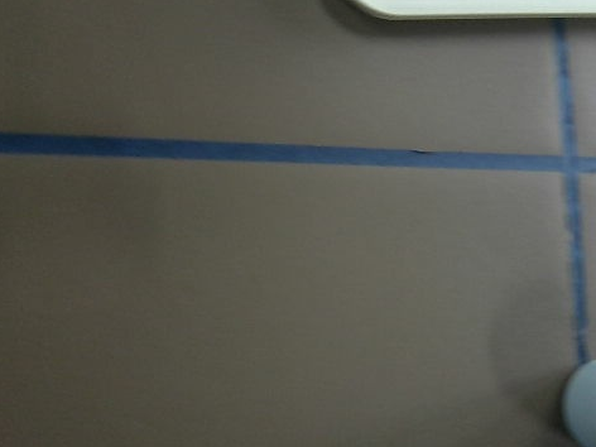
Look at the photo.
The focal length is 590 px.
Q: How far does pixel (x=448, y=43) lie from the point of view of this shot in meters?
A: 0.342 meters.
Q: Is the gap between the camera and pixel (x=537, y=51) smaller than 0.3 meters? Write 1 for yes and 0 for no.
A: 0
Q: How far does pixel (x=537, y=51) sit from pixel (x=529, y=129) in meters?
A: 0.050 meters.
